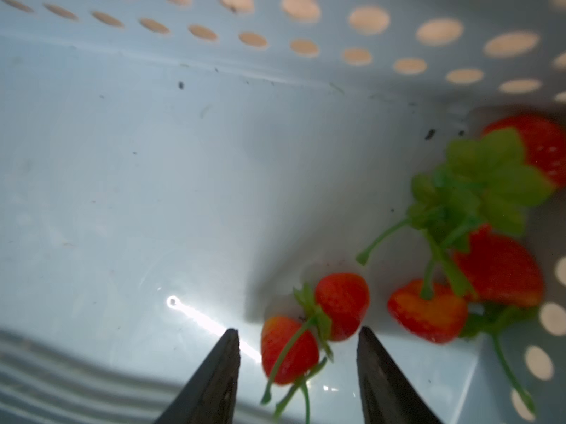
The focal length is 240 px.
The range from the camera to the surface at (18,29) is 0.100m.
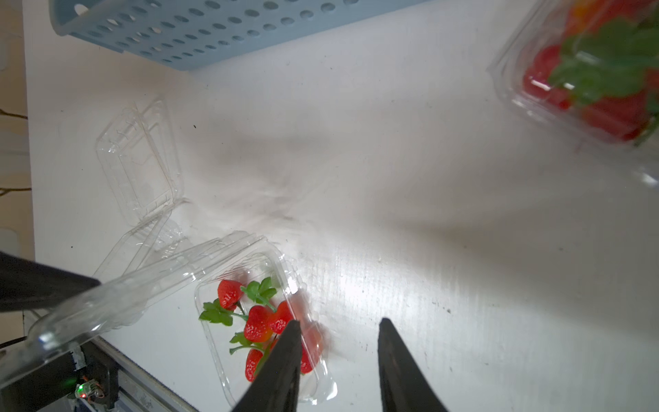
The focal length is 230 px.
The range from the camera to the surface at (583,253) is 0.113m.
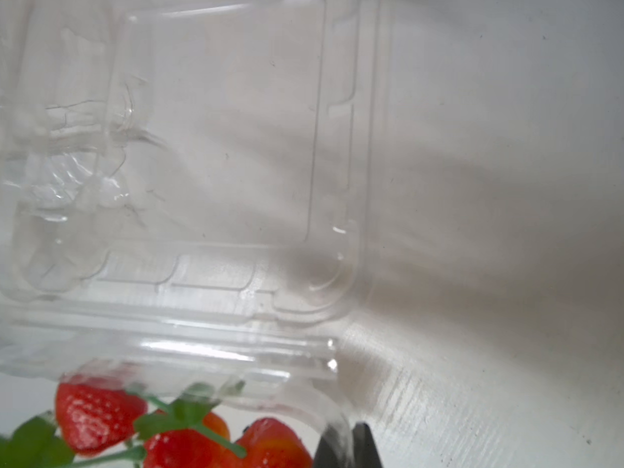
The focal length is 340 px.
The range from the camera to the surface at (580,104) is 0.141m.
